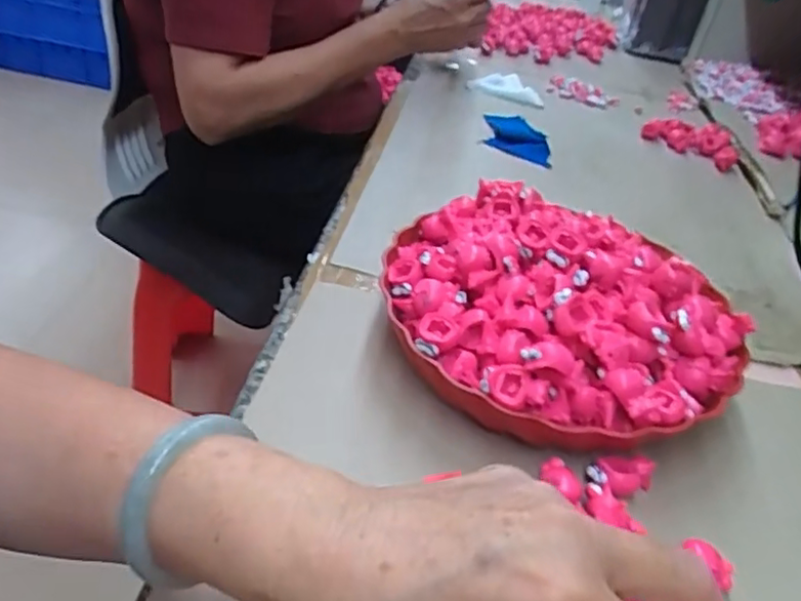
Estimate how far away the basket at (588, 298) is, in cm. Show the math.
Endpoints: (394, 237), (720, 411)
Real size ≈ 24.8 cm
Size in pixels = sqrt((720 - 394)^2 + (411 - 237)^2) = 370 px
Focal length ≈ 650 px
Distance from the camera = focal length * real size / size in pixels = 650 * 24.8 / 370 = 43.6 cm
